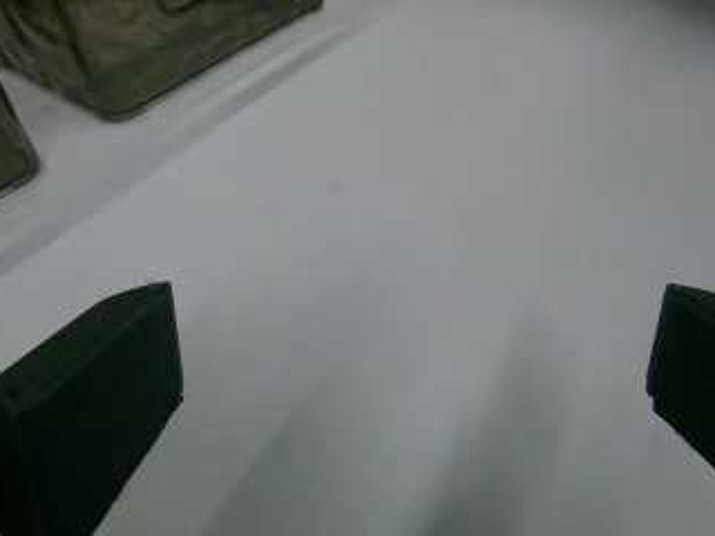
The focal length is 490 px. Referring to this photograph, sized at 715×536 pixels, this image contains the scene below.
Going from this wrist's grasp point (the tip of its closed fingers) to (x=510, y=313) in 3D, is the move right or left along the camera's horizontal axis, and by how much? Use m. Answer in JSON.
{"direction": "right", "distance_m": 0.033}

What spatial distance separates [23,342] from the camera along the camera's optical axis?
0.13 meters

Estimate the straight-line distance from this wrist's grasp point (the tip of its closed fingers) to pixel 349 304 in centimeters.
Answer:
3.7

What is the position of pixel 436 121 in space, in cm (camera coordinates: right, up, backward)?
(3.5, 6.4, -20.9)

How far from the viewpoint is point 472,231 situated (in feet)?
0.55

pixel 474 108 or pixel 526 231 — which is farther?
pixel 474 108

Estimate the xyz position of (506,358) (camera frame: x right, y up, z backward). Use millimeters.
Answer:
(42, -26, -136)

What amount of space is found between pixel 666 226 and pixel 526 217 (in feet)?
0.17

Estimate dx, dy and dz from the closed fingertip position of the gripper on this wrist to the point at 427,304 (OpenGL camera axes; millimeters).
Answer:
(8, -5, -35)

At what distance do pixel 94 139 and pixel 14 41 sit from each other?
5.3cm

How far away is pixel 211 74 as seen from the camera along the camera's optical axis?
22.3cm

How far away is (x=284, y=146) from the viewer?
193 millimetres

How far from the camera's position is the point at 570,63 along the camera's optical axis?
25.1 centimetres

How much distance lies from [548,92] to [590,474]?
0.591 feet

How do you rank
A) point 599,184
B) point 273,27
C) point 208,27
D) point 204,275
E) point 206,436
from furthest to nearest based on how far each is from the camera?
point 273,27
point 208,27
point 599,184
point 204,275
point 206,436

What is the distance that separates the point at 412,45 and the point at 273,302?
0.575ft

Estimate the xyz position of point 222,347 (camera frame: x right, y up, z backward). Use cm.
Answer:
(-3.7, -2.2, -13.5)

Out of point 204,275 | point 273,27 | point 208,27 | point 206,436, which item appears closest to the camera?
point 206,436

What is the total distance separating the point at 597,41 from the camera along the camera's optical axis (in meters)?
0.27

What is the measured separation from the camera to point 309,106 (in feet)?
0.69

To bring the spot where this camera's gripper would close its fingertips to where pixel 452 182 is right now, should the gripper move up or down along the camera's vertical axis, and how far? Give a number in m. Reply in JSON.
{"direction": "up", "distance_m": 0.039}

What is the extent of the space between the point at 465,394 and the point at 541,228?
0.239ft

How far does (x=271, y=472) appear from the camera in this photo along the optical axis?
0.11 metres

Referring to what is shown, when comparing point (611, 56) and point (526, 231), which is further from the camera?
point (611, 56)

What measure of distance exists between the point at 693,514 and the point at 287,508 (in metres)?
0.10

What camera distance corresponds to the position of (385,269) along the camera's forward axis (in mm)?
154

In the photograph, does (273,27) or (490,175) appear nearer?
(490,175)
